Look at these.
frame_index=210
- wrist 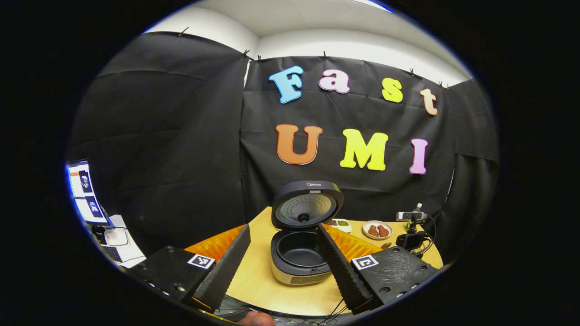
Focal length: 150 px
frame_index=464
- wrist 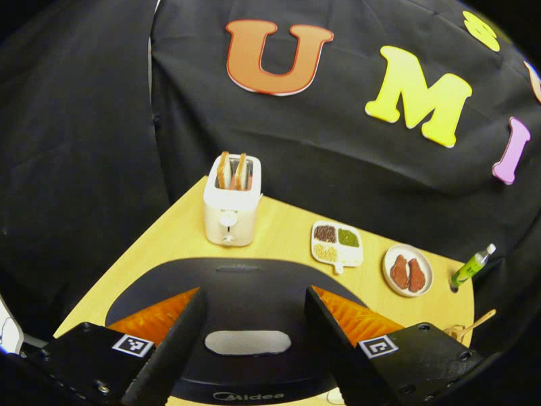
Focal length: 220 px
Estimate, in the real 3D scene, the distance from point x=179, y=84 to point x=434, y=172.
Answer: That's roughly 902 mm.
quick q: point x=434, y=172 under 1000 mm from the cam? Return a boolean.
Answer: true
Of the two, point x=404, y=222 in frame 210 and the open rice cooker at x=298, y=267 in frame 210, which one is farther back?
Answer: point x=404, y=222 in frame 210
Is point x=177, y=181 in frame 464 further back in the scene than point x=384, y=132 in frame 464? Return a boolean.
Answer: true
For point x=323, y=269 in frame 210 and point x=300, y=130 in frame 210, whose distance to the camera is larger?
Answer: point x=300, y=130 in frame 210
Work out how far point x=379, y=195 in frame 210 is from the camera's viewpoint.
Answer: I'd estimate 847 mm.
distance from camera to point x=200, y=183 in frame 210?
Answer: Looks like 736 mm.
